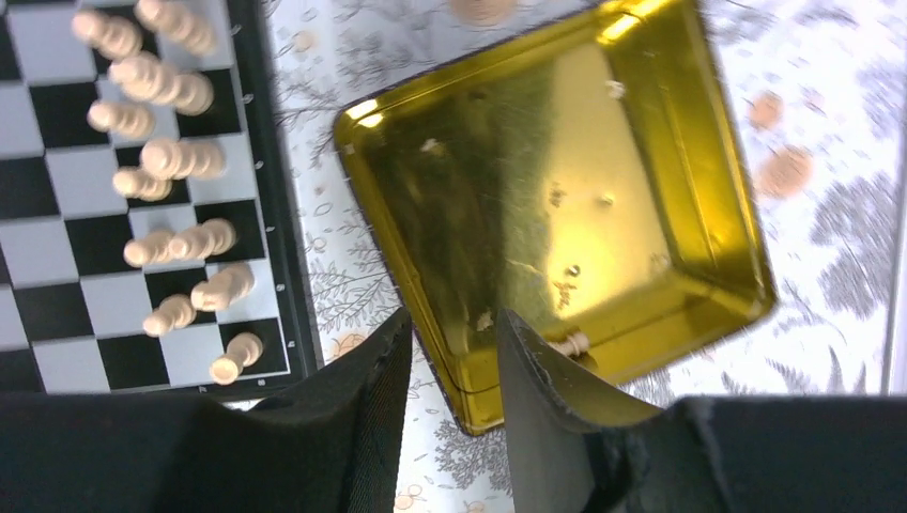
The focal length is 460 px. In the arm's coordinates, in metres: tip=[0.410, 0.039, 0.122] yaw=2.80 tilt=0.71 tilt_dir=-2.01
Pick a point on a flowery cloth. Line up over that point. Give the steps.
Flowery cloth: at (811, 52)
Spot straight below the gripper: (441, 261)
Offset right in the picture ≈ 0.208 m
Offset up in the picture ≈ 0.115 m
Picture right, in the arm's axes = (cos(yaw), sin(yaw)) = (cos(2.80), sin(2.80)) = (-0.942, 0.335)
Picture up, in the arm's axes = (-sin(yaw), cos(yaw)) = (-0.335, -0.942)
Move = offset right × picture right + offset up × picture up = 0.208 × (-0.942, 0.335) + 0.115 × (-0.335, -0.942) = (-0.234, -0.039) m
New position = tip + move = (0.410, 0.039) + (-0.234, -0.039) = (0.176, 0.000) m
Distance to move = √((-0.234)² + (-0.039)²) = 0.237 m
Lined up before moving (within 0.02 m)? 0.237 ≥ 0.02, so no
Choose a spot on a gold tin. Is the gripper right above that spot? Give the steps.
Gold tin: at (546, 173)
Spot straight below the gripper: (441, 261)
Offset right in the picture ≈ 0.058 m
Offset up in the picture ≈ 0.048 m
Picture right, in the arm's axes = (cos(yaw), sin(yaw)) = (cos(2.80), sin(2.80)) = (-0.942, 0.335)
Picture up, in the arm's axes = (-sin(yaw), cos(yaw)) = (-0.335, -0.942)
Move = offset right × picture right + offset up × picture up = 0.058 × (-0.942, 0.335) + 0.048 × (-0.335, -0.942) = (-0.071, -0.026) m
New position = tip + move = (0.410, 0.039) + (-0.071, -0.026) = (0.339, 0.013) m
Distance to move = √((-0.071)² + (-0.026)²) = 0.076 m
Lined up (within 0.02 m)? 0.076 ≥ 0.02, so no
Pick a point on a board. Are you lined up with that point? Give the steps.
Board: at (77, 298)
Spot straight below the gripper: (441, 261)
Offset right in the picture ≈ -0.188 m
Offset up in the picture ≈ -0.014 m
Picture right, in the arm's axes = (cos(yaw), sin(yaw)) = (cos(2.80), sin(2.80)) = (-0.942, 0.335)
Picture up, in the arm's axes = (-sin(yaw), cos(yaw)) = (-0.335, -0.942)
Move = offset right × picture right + offset up × picture up = -0.188 × (-0.942, 0.335) + (-0.014) × (-0.335, -0.942) = (0.182, -0.050) m
New position = tip + move = (0.410, 0.039) + (0.182, -0.050) = (0.592, -0.011) m
Distance to move = √(0.182² + (-0.050)²) = 0.189 m
Lined up (within 0.02 m)? 0.189 ≥ 0.02, so no
